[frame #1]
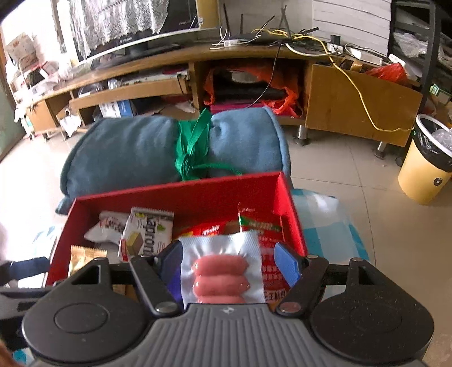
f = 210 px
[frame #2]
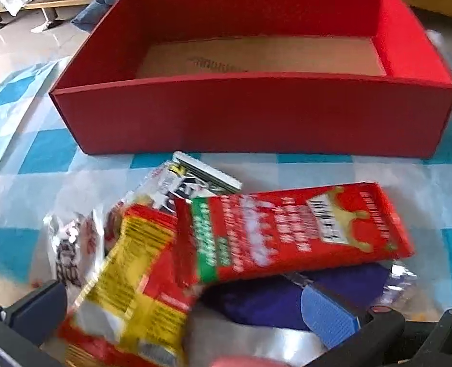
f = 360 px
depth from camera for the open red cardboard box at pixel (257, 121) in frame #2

roughly 240 mm

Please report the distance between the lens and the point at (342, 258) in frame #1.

roughly 222 mm

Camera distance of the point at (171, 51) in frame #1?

roughly 709 mm

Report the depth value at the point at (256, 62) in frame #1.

roughly 646 mm

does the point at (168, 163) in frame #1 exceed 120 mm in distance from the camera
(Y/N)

Y

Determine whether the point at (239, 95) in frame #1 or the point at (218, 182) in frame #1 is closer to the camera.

the point at (218, 182) in frame #1

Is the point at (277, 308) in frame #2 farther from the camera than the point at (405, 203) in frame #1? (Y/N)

N

